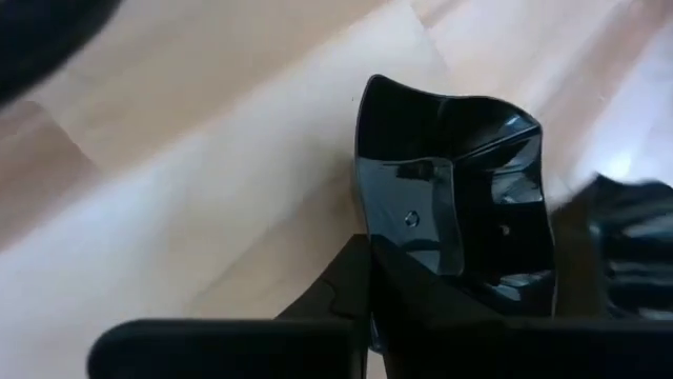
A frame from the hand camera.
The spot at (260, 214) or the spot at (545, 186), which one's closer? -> the spot at (260, 214)
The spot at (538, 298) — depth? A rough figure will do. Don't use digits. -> thirteen centimetres
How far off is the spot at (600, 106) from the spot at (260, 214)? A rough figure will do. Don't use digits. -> twenty-four centimetres
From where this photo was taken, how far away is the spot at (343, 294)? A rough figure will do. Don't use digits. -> seven centimetres
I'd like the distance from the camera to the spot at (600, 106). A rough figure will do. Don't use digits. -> twenty-three centimetres
